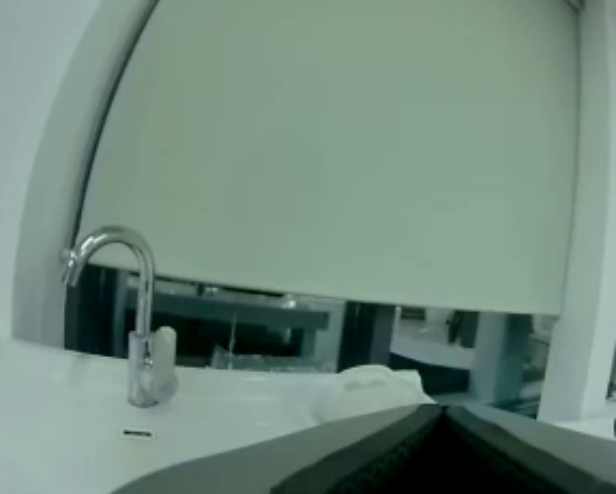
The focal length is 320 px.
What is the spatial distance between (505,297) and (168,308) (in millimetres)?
1240

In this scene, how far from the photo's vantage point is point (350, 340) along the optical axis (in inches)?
41.05

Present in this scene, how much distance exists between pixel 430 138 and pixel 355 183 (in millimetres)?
276

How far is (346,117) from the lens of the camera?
809 mm

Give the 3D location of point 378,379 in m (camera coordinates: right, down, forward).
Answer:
(0.108, 0.224, 0.517)

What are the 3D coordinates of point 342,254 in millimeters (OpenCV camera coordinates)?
(84, 19, 819)

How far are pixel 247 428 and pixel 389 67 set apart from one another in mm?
909

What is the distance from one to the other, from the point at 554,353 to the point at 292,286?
3.573 ft

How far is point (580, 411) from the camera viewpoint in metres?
0.851

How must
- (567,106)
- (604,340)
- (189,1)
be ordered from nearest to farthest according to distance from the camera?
(189,1) → (604,340) → (567,106)

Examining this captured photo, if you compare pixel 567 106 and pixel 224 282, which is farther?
pixel 567 106

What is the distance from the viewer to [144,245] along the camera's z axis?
1.565 ft

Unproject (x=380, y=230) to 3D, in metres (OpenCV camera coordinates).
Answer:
(0.187, -0.043, 0.838)

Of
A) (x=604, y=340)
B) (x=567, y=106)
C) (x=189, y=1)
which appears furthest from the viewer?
(x=567, y=106)

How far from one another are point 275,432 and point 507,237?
91.1 centimetres

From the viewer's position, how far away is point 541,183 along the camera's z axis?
97.3 cm

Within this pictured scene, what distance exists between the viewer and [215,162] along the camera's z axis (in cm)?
75.2

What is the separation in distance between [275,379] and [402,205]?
1.766 ft

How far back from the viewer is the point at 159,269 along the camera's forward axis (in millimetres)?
736

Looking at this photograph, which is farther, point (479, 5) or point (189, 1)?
point (479, 5)

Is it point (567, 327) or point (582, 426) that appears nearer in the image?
point (582, 426)

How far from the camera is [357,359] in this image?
96.0 centimetres

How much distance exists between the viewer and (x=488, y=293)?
92.2cm
